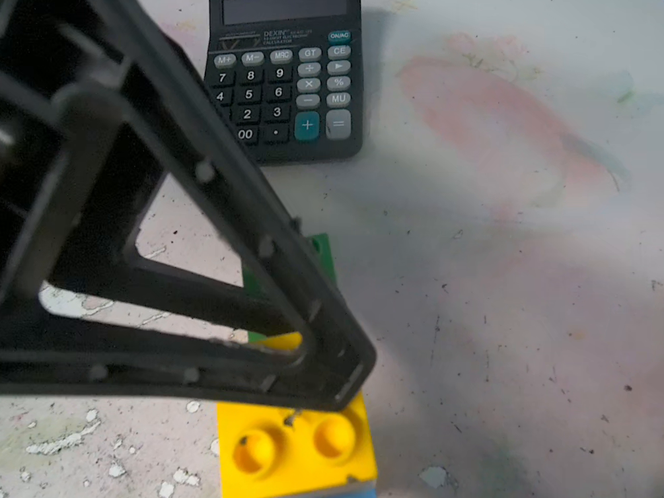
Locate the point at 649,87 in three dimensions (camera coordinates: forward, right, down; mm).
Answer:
(348, 229, -106)

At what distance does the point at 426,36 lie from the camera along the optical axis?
1.320 ft

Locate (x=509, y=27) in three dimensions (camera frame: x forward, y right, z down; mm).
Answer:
(400, 146, -167)

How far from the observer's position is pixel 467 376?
9.24 inches

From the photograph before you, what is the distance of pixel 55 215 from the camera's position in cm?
7.1

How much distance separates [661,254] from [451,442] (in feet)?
0.547

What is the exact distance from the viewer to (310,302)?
8.7 centimetres

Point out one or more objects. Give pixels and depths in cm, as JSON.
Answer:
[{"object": "black calculator", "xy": [285, 68], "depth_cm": 34.9}]

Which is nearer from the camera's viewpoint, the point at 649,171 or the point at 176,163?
the point at 176,163

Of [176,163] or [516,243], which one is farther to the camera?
[516,243]

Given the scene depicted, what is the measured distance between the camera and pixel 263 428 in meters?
0.097

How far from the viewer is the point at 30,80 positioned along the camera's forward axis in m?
0.062

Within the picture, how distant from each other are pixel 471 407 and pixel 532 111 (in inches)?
8.54

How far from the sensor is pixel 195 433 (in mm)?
224

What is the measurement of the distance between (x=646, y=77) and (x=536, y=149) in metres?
0.109

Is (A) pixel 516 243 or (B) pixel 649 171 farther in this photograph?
(B) pixel 649 171

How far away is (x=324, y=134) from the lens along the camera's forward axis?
0.323 m

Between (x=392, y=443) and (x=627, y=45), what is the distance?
1.135ft
